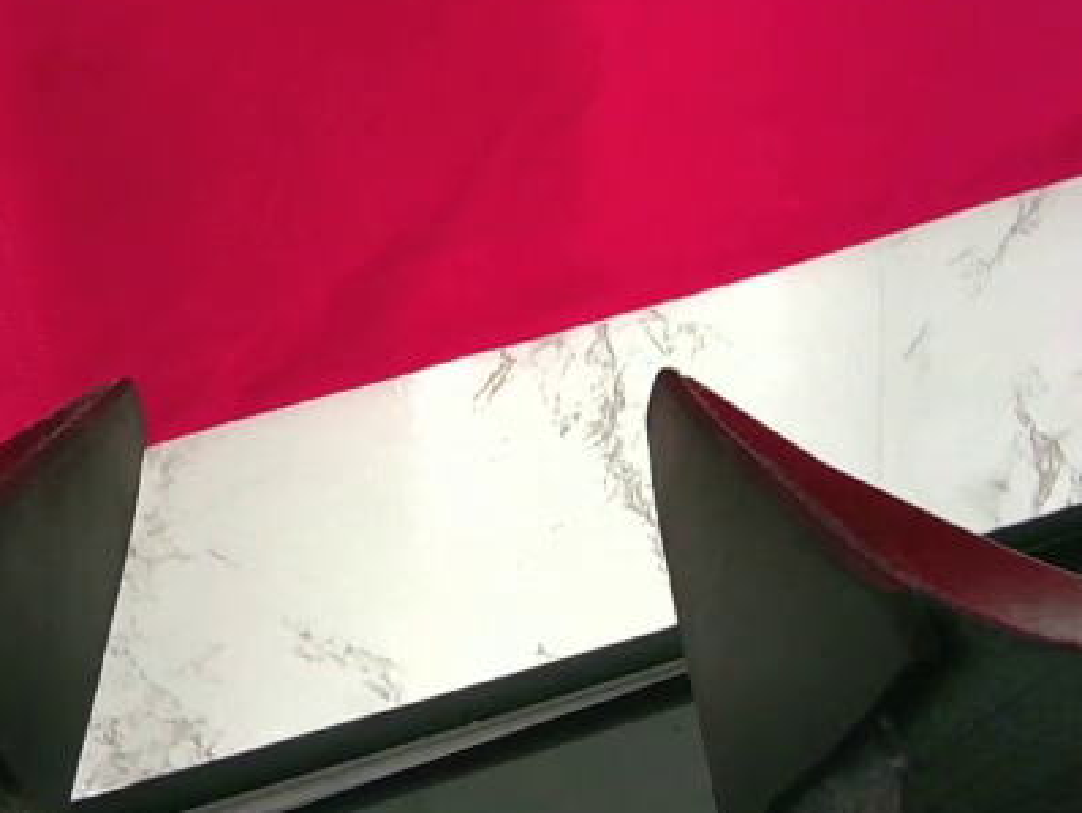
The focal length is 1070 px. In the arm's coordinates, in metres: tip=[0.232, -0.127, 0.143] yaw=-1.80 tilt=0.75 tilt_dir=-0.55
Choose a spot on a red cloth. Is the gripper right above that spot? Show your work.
Red cloth: pixel (316, 1)
Where the gripper would land: (248, 254)
Gap right in the image ≈ 0.018 m
Gap up in the image ≈ 0.064 m
Image right, in the arm's axes = (cos(yaw), sin(yaw)) = (cos(-1.80), sin(-1.80)) = (-0.227, -0.974)
Image up, in the arm's axes = (-sin(yaw), cos(yaw)) = (0.974, -0.227)
Move = gap right × image right + gap up × image up = 0.018 × (-0.227, -0.974) + 0.064 × (0.974, -0.227) = (0.058, -0.032) m
Goal = tip + move = (0.232, -0.127) + (0.058, -0.032) = (0.290, -0.159) m
Distance to move = √(0.058² + (-0.032)²) = 0.066 m
Lined up (within 0.02 m)? 0.066 ≥ 0.02, so no
